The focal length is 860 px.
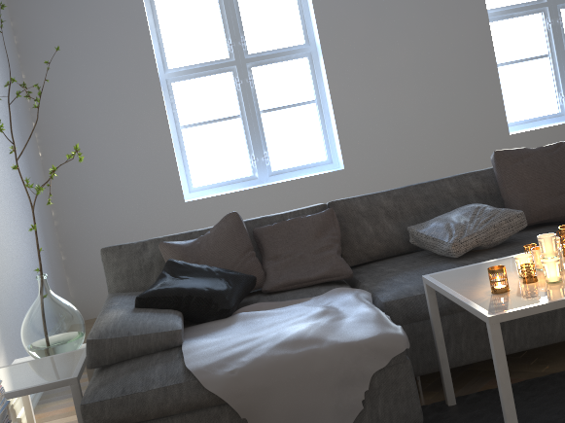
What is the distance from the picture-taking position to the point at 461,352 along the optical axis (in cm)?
338

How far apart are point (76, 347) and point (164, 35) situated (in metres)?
3.23

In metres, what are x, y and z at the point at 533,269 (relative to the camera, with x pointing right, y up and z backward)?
(0.84, -0.19, -2.88)

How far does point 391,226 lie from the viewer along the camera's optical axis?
13.5 ft

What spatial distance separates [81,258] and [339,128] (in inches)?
82.7

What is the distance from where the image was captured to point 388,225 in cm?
411

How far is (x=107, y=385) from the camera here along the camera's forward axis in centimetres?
290

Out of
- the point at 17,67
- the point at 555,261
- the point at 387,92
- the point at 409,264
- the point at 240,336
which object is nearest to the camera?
the point at 555,261

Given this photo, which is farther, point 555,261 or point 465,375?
point 465,375

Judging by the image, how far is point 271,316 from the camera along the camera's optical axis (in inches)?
131

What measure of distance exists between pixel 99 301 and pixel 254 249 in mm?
2603

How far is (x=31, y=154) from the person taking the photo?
5846mm

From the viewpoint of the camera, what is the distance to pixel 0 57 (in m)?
5.43

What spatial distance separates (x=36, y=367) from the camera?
136 inches

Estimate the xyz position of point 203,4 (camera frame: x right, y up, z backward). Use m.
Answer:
(-0.59, 1.56, -6.43)

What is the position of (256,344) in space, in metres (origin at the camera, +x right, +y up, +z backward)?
(-0.09, -0.45, -2.97)

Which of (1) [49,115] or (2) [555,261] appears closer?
(2) [555,261]

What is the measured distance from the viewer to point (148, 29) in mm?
6157

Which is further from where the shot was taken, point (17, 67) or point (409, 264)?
point (17, 67)

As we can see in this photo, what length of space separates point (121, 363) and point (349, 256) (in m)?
1.37

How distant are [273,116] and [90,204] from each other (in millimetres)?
1511

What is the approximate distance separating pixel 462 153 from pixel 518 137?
0.46 meters

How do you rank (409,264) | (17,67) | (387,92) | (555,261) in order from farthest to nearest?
(387,92)
(17,67)
(409,264)
(555,261)
